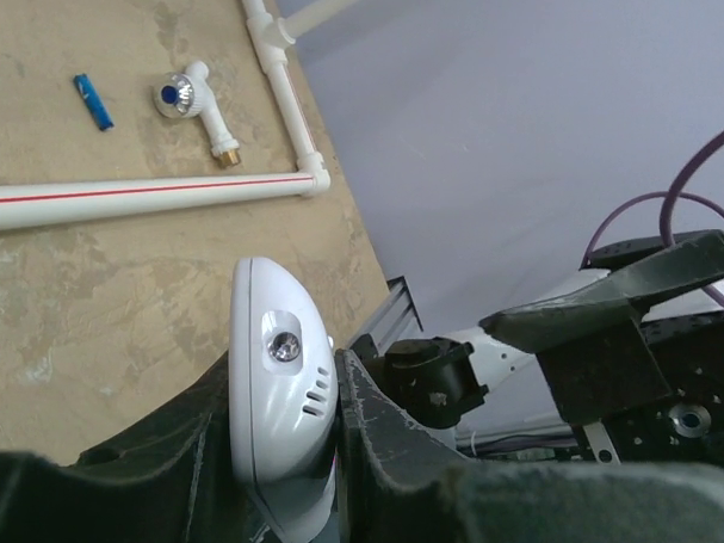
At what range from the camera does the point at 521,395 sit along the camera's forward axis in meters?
0.856

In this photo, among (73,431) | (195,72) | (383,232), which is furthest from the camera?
(383,232)

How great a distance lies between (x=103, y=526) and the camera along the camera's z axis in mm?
46

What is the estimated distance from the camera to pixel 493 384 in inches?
21.25

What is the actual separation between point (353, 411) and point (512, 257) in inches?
29.31

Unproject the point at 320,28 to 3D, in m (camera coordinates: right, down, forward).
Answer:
(-0.066, -0.376, 0.787)

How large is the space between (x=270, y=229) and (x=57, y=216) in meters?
0.263

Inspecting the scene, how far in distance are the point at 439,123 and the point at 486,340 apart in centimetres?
37.6

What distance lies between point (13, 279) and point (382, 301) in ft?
1.765

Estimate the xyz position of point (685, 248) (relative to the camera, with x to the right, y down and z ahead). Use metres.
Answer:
(0.140, -0.010, 0.233)

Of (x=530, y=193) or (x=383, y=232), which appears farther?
(x=383, y=232)

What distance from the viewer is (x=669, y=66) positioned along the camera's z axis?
0.677 meters

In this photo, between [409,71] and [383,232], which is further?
[383,232]

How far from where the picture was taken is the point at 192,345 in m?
0.404

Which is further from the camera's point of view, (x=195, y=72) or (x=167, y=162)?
(x=195, y=72)

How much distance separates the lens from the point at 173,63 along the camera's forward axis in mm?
483

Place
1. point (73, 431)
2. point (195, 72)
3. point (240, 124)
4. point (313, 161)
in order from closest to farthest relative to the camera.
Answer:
1. point (73, 431)
2. point (195, 72)
3. point (240, 124)
4. point (313, 161)

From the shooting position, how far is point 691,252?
23.2 centimetres

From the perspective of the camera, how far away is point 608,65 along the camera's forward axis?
692 mm

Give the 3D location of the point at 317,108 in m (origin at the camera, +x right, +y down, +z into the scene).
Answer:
(-0.073, -0.262, 0.820)

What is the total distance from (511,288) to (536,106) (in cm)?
26.9

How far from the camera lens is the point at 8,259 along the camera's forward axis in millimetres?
288

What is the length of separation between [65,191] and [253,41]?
1.340ft
